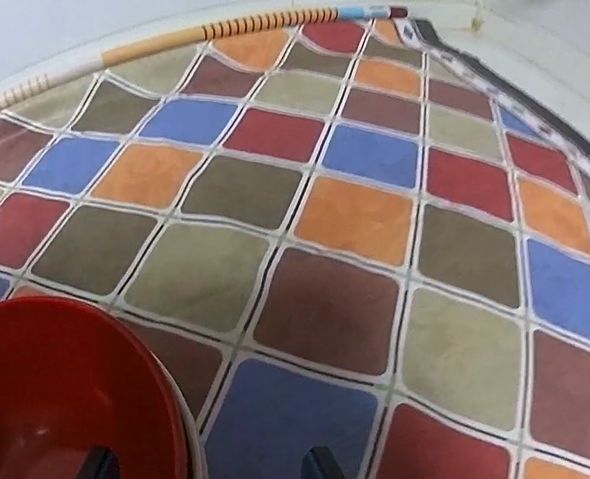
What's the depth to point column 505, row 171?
Around 30.8 cm.
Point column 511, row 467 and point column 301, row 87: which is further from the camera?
Point column 301, row 87 is further.
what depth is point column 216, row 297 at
It's roughly 21.4 cm from the lens.
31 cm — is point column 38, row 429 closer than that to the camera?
Yes
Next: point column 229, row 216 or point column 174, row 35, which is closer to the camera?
Going with point column 229, row 216.
